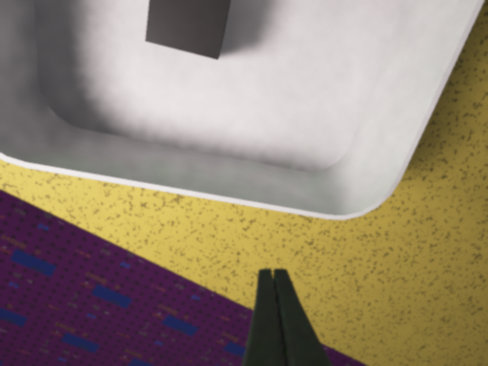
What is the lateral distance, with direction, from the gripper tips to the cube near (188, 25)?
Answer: Estimate: 3.8 cm left.
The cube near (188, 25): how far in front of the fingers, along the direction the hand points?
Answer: The cube near (188, 25): 9.6 cm.
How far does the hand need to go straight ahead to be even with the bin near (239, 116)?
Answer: Estimated 13.8 cm.
